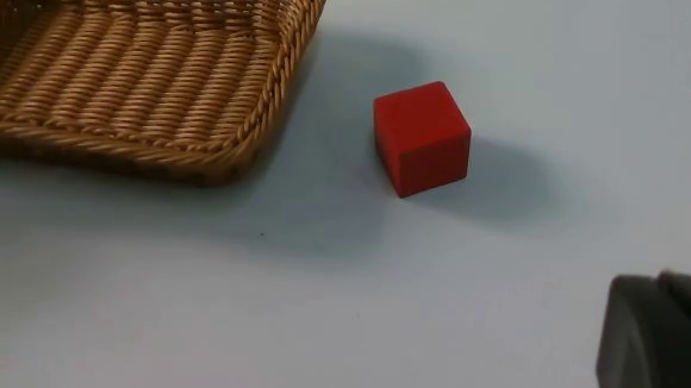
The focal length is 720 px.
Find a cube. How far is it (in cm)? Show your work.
Position in the image: (421, 139)
Edges: (407, 89), (438, 185)
Size in the image = sqrt((438 - 407)**2 + (185 - 89)**2) = 101 px
Physical size ~ 6.7 cm
Distance = focal length * physical size / size in the image = 720 * 6.7 / 101 = 47.8 cm
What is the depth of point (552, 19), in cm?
59.1
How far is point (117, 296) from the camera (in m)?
0.438
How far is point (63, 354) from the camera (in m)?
0.415
